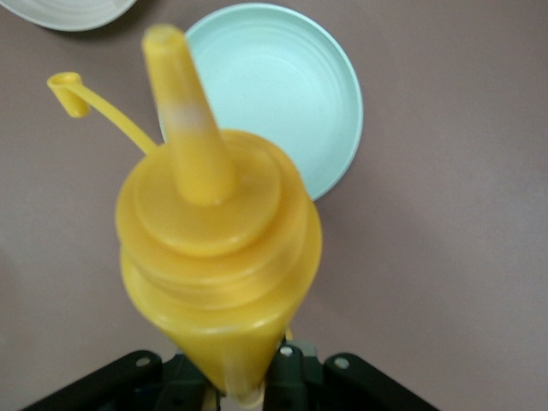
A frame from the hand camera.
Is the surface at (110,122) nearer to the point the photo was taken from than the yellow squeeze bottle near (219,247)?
no
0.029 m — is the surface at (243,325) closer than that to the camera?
no
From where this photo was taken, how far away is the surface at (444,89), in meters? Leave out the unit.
0.321
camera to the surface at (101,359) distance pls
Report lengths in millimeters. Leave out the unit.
537
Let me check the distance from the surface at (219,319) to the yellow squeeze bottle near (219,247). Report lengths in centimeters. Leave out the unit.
1.6
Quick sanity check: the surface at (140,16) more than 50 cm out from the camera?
no
